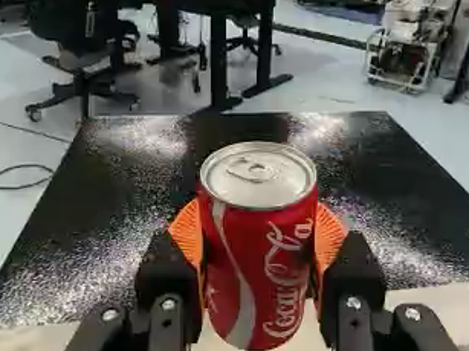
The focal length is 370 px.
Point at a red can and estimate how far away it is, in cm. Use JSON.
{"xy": [255, 191], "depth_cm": 16.6}
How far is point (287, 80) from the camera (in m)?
3.011
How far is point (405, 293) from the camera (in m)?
0.295
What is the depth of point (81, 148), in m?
0.466
